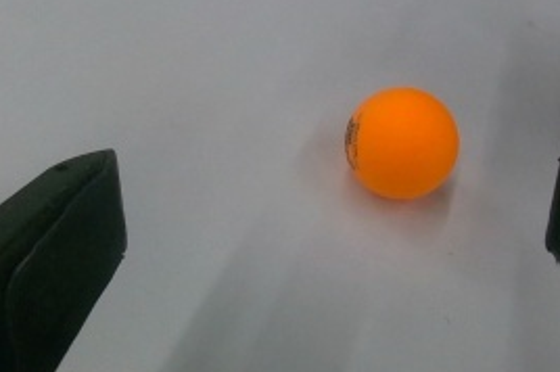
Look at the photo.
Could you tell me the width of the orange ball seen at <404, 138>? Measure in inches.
1.5in
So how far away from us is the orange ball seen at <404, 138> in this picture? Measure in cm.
Close to 14.6cm.
